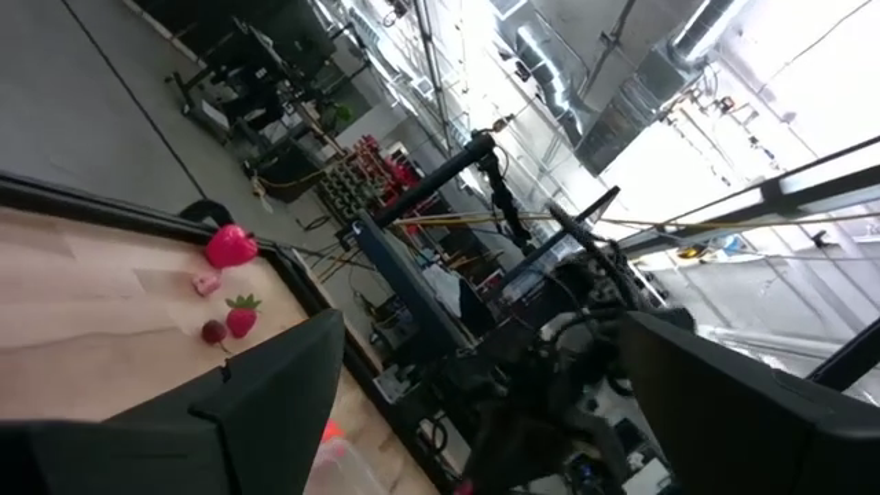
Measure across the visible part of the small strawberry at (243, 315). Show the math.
Real size ≈ 5.3 cm
Edges: (243, 297), (243, 337)
Size in pixels = 337 - 297 = 40 px
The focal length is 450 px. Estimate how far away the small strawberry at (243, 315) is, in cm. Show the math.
Depth = focal length * real size / size in pixels = 450 * 5.3 / 40 = 59.6 cm
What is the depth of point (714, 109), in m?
2.97
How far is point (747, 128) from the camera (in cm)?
283.1
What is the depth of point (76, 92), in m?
2.28
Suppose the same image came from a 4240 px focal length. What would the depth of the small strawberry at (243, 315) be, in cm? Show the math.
Depth = focal length * real size / size in pixels = 4240 * 5.3 / 40 = 561.8 cm
